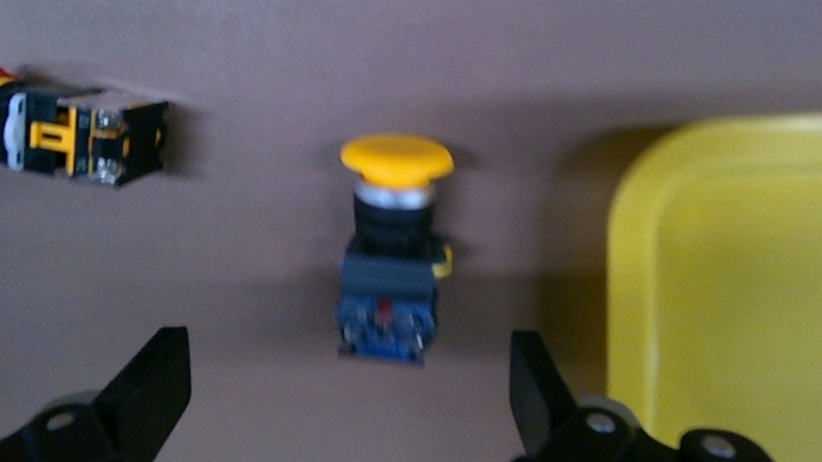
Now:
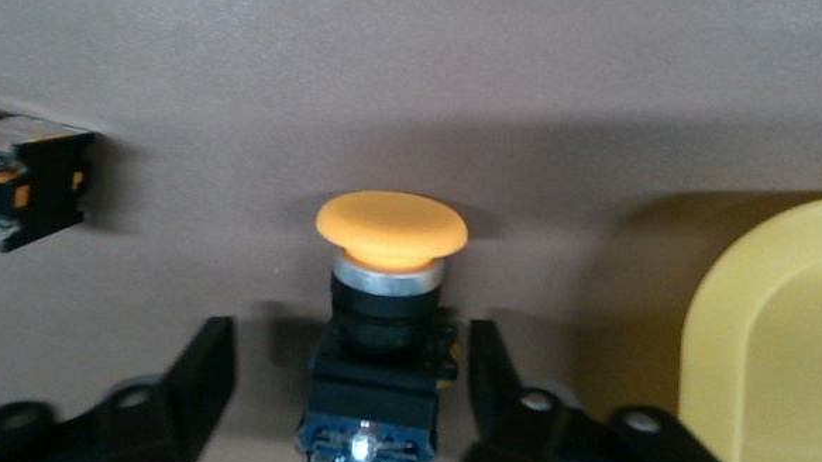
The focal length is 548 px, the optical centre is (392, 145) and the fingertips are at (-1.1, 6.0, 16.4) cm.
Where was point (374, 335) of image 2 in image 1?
[387, 237]
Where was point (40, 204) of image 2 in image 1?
[135, 155]
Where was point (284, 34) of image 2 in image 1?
[309, 19]
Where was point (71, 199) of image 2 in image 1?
[155, 152]
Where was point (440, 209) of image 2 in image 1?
[432, 143]
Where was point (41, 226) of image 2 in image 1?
[137, 171]
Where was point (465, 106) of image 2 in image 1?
[451, 68]
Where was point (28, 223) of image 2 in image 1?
[129, 168]
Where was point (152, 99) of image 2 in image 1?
[211, 73]
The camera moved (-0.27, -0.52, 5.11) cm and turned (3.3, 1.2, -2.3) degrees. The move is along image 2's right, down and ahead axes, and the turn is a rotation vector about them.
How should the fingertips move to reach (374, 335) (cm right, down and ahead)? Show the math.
Match in image 1: (387, 237)
Lens distortion: small
Without the rotation = (387, 237) rotated by (-3.3, -1.2, 2.3) degrees = (371, 269)
Parallax in y = 269 - 335 = -66 px
Pixels from centre = 269 - 145 = 124 px
Depth = (focal length × move down - pixels from centre × move ahead) / parallax = (548 × (-0.52) - 124 × 5.11) / (-66) = (-284.96 - 633.64) / (-66) = -918.6 / (-66) = 13.9 cm
Right of the camera = (x - centre x) × depth / focal length = (374 - 392) × 13.9 / 548 = -0.5 cm
Down from the camera = (y - centre y) × depth / focal length = (335 - 145) × 13.9 / 548 = 4.8 cm
Offset = (right, down, depth) - fingertips = (-0.5, 4.8, 13.9) - (-1.1, 6.0, 16.4) = (0.6, -1.2, -2.5) cm
Between the fingers? maybe
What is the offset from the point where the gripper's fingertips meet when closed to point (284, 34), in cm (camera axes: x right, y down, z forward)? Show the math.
Match in image 1: (309, 19)
Lens distortion: small
Without the rotation = (309, 19) rotated by (-3.3, -1.2, 2.3) degrees = (303, 48)
Parallax in x = 303 - 284 = 19 px
Pixels from centre = 303 - 392 = -89 px
Depth = (focal length × move right - pixels from centre × move ahead) / parallax = (548 × (-0.27) - (-89) × 5.11) / 19 = (-147.96 - (-454.79)) / 19 = 306.83 / 19 = 16.1 cm
Right of the camera = (x - centre x) × depth / focal length = (284 - 392) × 16.1 / 548 = -3.2 cm
Down from the camera = (y - centre y) × depth / focal length = (34 - 145) × 16.1 / 548 = -3.3 cm
Offset = (right, down, depth) - fingertips = (-3.2, -3.3, 16.1) - (-1.1, 6.0, 16.4) = (-2.1, -9.3, -0.3) cm
Between the fingers? no
